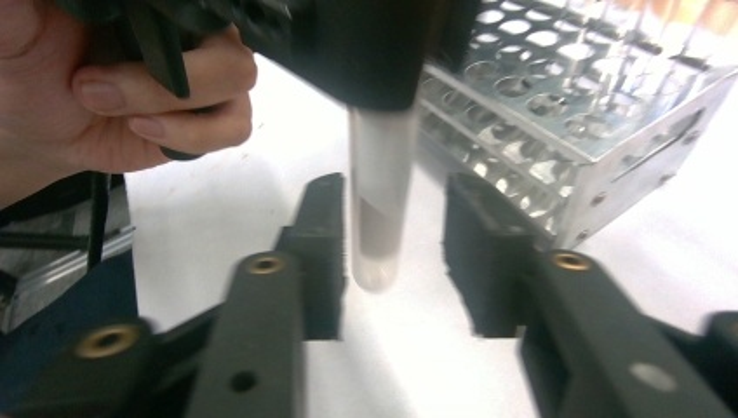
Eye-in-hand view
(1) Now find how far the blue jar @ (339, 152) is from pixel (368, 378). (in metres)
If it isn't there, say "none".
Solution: none
